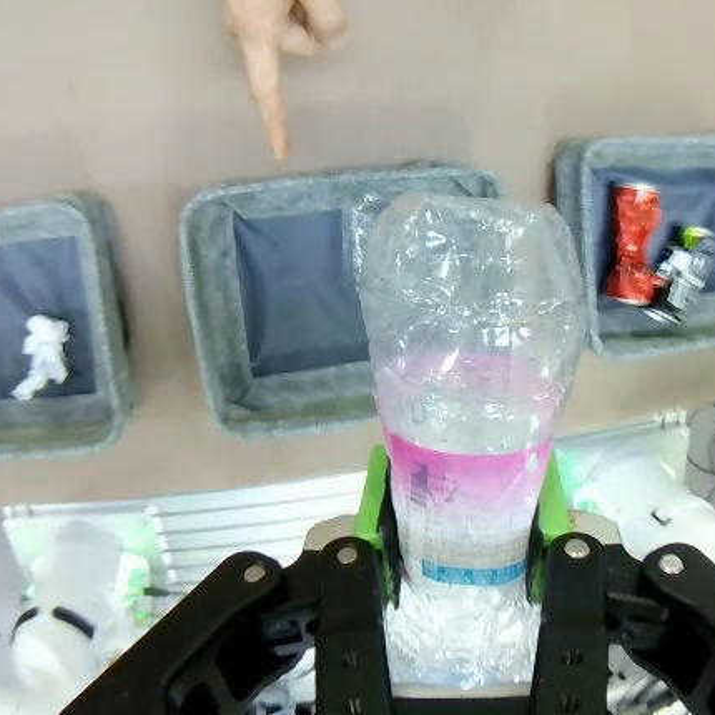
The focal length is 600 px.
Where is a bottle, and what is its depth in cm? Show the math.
Location: (471, 281)
Edge pixels: (375, 390), (565, 396)
Span in pixels = √((565 - 375)² + (396 - 390)²) = 190 px
Actual span ≈ 3.5 cm
Depth = focal length × actual span / span in pixels = 600 × 3.5 / 190 = 11.1 cm
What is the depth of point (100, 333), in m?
0.46
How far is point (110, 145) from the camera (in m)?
0.50
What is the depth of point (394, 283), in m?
0.10
